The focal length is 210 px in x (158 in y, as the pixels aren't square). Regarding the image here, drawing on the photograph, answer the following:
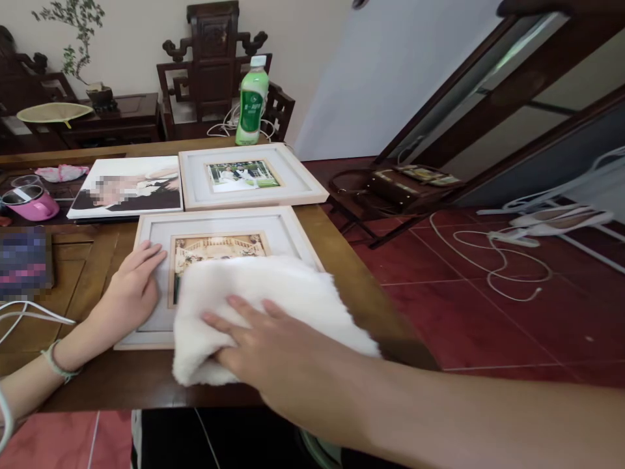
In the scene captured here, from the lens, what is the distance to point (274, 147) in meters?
0.548

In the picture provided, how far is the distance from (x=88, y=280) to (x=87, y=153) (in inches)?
23.87

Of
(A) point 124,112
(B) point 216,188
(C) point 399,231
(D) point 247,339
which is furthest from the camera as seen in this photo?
(C) point 399,231

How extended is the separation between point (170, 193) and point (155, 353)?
1.086ft

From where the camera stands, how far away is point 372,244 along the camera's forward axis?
149.8 centimetres

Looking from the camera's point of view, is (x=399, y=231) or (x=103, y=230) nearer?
(x=103, y=230)

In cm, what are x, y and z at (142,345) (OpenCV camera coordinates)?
(-15.9, 15.9, 16.5)

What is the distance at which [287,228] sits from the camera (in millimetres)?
348

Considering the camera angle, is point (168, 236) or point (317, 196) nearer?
point (168, 236)

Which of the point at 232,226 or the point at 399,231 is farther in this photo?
the point at 399,231

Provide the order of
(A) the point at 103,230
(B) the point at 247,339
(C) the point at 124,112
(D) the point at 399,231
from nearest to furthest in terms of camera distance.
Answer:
(B) the point at 247,339 < (A) the point at 103,230 < (C) the point at 124,112 < (D) the point at 399,231

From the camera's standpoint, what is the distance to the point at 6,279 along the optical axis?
126mm

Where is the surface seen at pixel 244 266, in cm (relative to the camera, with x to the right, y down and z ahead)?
(-7.0, 5.0, 24.6)

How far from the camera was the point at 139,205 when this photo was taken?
0.918 ft

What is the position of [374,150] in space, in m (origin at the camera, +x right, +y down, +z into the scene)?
(0.377, -0.788, 1.939)

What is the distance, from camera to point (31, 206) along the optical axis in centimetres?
20.8

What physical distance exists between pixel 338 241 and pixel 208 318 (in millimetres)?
266

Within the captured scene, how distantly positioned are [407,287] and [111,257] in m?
1.466

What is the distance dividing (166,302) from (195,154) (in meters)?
0.453

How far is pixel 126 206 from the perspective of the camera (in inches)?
10.53

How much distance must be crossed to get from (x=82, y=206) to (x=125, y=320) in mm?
284

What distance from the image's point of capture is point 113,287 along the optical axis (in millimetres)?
158

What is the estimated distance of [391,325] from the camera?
0.328 metres
